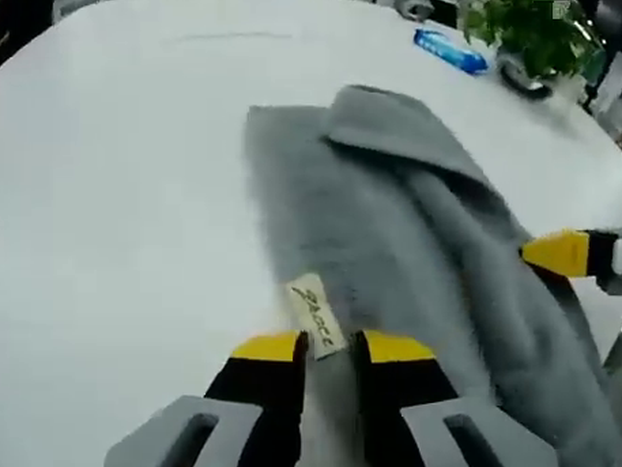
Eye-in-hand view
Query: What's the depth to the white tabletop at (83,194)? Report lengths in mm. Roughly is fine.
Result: 145
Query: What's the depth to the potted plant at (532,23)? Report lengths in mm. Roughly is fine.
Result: 359
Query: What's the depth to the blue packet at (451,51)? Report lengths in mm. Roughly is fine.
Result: 466
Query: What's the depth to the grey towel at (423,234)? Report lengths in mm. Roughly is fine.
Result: 151
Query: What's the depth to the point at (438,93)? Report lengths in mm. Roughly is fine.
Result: 340
